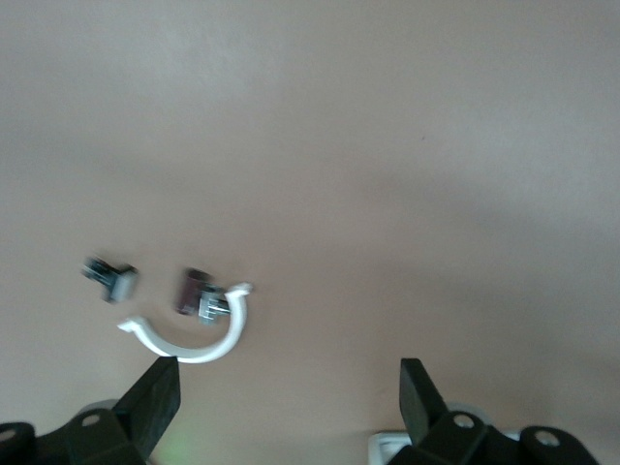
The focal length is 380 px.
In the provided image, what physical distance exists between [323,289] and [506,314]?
0.875ft

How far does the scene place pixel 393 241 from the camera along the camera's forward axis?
51.0cm

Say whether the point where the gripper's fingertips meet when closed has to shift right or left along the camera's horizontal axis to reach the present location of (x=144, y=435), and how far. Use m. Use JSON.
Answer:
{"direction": "left", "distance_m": 0.045}

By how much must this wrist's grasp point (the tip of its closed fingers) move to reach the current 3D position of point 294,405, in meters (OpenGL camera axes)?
(-0.019, -0.208, -0.435)

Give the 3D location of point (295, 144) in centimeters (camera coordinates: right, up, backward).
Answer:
(-2.2, 11.6, -47.6)

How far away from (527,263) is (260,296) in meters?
0.376

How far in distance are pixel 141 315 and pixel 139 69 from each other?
1.123ft

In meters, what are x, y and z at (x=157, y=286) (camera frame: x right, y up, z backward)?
(-0.226, -0.072, -0.544)

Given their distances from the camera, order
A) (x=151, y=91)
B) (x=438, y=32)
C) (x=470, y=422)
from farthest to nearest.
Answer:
(x=151, y=91) > (x=438, y=32) > (x=470, y=422)

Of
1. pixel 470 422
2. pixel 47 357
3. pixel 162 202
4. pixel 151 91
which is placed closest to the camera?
pixel 470 422

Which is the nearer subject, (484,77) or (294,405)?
(484,77)

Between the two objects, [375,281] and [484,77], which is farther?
[375,281]

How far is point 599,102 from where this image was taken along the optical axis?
1.465 ft

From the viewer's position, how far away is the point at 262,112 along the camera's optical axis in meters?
0.466

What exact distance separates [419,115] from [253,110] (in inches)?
8.11

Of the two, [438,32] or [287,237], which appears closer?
[438,32]

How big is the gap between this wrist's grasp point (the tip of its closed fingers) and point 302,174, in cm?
35.3

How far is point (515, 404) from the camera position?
0.587 m

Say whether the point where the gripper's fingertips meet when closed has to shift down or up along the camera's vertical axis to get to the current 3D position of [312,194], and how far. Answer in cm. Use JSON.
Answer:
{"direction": "up", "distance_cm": 11.8}

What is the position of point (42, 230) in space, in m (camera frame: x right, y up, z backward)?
(-0.382, 0.009, -0.524)

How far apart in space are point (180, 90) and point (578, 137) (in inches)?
19.50

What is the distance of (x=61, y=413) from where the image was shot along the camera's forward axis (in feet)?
2.041

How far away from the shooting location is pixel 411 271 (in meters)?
0.523

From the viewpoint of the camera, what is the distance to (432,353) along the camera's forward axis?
0.562m

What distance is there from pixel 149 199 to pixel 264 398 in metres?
0.353

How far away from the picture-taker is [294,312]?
549 mm

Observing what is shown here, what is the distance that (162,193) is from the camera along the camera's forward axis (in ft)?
1.646
